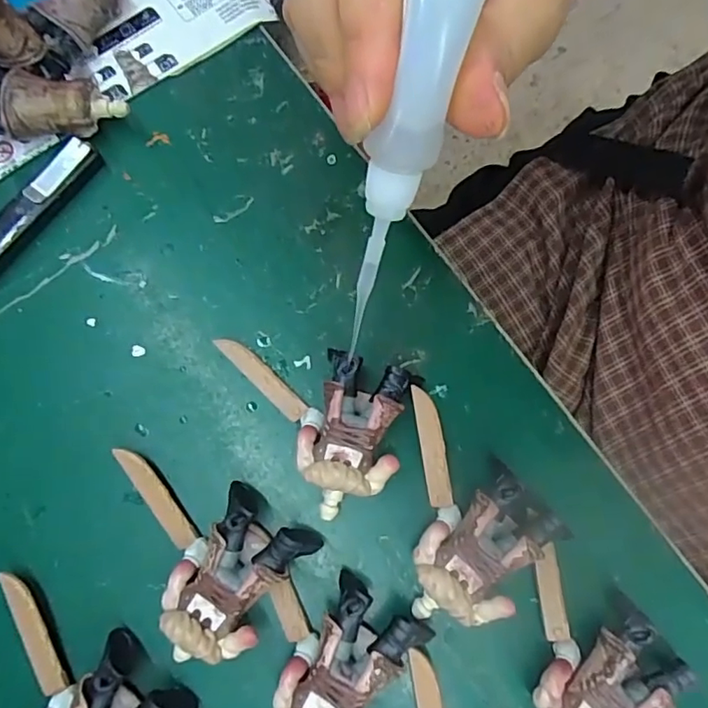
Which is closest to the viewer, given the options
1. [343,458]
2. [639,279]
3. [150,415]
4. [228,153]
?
[343,458]

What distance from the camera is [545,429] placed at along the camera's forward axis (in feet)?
0.713

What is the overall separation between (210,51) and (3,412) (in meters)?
0.180

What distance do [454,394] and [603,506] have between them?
0.069 meters

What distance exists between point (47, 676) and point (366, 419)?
0.143 meters

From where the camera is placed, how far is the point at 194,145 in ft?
0.805

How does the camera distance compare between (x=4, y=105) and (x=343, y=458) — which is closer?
(x=343, y=458)

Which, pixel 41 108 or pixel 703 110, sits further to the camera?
pixel 703 110

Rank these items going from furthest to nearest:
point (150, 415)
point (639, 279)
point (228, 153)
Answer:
1. point (639, 279)
2. point (228, 153)
3. point (150, 415)

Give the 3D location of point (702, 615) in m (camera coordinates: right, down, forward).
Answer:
(0.126, 0.095, 0.200)

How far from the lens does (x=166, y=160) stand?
244 millimetres

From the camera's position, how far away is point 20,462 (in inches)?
8.47

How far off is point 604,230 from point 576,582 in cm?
22.5

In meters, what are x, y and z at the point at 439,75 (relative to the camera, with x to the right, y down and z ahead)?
(0.022, -0.071, 0.141)

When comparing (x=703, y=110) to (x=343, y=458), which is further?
(x=703, y=110)

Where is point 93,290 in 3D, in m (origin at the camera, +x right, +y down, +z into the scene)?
(-0.109, -0.026, 0.231)

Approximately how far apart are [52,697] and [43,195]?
0.190m

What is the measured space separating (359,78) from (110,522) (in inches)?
6.99

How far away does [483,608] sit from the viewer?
18.7 cm

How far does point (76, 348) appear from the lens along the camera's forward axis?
8.88 inches

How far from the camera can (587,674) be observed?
18.4 cm

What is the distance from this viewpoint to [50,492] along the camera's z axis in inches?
8.38

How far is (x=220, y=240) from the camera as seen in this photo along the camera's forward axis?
23.5 cm
